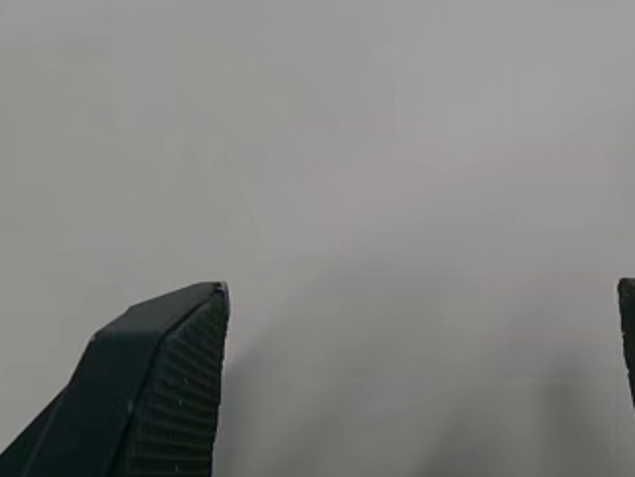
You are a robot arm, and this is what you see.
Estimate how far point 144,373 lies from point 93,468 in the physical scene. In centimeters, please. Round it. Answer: Somewhere around 1 centimeter.
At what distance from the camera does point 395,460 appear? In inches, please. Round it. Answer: That's 5 inches.
